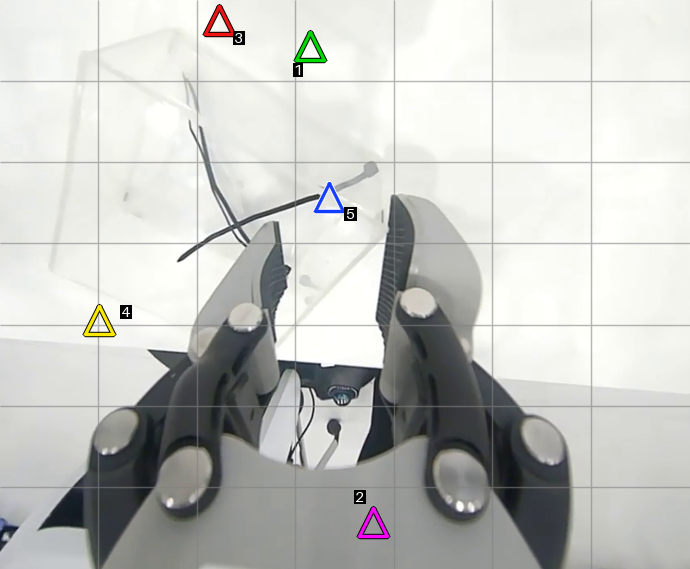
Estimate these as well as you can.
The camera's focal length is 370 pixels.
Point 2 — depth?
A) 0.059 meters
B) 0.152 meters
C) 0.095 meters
A)
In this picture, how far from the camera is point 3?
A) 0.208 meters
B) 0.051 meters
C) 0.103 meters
C)
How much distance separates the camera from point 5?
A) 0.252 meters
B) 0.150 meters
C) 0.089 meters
B)
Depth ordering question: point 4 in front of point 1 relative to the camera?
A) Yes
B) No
B)
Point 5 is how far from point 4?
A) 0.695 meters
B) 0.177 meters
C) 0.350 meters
B)
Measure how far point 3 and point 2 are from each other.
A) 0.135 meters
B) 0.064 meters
A)
